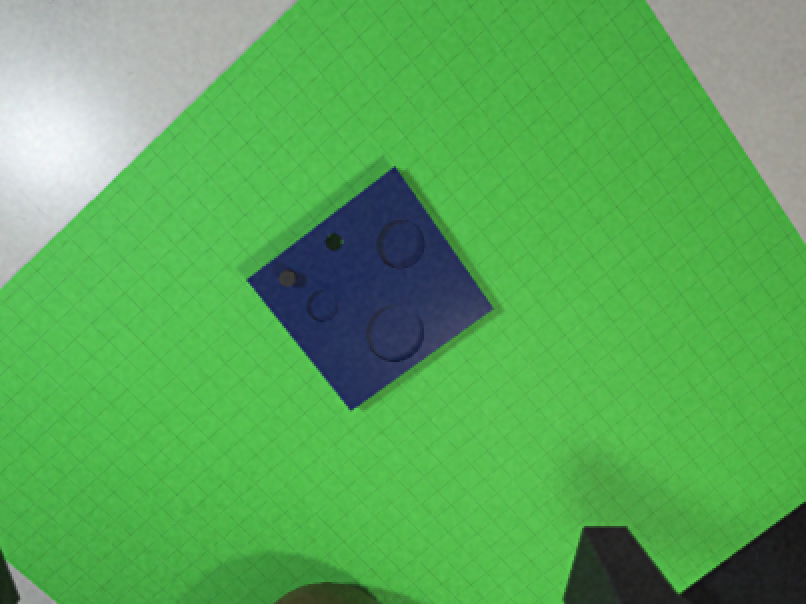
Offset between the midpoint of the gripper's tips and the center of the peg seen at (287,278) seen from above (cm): 3.5
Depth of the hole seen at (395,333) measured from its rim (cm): 0.4
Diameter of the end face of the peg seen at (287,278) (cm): 0.9
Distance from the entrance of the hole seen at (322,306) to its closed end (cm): 0.4
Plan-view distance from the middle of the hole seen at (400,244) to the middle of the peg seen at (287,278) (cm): 6.5
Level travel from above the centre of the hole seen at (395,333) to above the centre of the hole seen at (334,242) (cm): 6.2
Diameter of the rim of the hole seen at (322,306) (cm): 1.8
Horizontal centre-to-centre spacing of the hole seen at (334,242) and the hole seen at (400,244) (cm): 3.7
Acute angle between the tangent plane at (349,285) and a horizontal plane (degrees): 0
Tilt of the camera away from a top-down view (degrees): 11
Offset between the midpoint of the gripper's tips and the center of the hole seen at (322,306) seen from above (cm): 1.3
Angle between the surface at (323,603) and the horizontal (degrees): 76
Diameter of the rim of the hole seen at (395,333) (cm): 3.3
